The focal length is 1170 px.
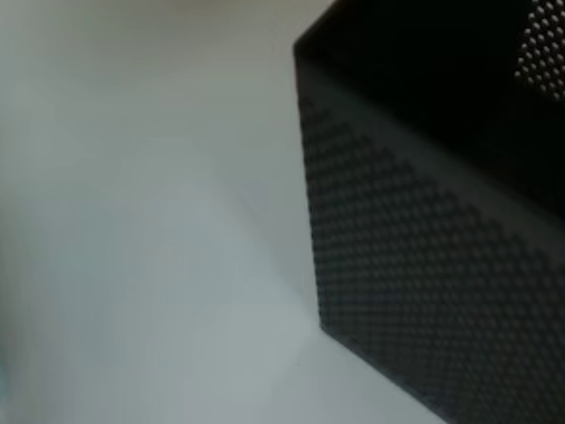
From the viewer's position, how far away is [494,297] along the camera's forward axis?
0.537 feet

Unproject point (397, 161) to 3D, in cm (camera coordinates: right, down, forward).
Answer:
(1.5, -0.6, 14.9)

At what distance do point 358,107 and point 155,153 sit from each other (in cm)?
12.6

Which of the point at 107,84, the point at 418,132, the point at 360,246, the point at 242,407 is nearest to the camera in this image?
the point at 418,132

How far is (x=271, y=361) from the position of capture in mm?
243

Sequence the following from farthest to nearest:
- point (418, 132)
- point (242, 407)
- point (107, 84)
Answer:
1. point (107, 84)
2. point (242, 407)
3. point (418, 132)

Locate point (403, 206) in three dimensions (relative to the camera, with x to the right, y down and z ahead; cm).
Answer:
(1.6, -0.1, 16.0)

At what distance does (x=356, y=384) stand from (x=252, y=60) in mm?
80

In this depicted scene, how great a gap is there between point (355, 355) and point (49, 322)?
0.065m

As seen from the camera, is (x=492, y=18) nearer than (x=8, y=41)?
Yes

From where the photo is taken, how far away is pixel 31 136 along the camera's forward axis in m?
0.269

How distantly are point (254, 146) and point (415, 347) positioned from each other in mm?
72

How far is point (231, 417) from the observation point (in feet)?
0.785

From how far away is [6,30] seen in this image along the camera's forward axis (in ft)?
0.922

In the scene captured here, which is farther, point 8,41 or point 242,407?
point 8,41

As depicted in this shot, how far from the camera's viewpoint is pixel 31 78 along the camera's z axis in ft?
0.902

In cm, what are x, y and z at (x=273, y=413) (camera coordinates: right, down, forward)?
(-0.2, 4.0, 23.9)

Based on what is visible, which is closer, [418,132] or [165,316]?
[418,132]

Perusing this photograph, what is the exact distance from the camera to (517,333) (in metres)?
0.170

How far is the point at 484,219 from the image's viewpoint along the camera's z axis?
145 mm

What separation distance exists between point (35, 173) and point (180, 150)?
0.110 ft

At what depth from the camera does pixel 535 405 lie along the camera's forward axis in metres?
0.189

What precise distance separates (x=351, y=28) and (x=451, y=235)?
31 mm
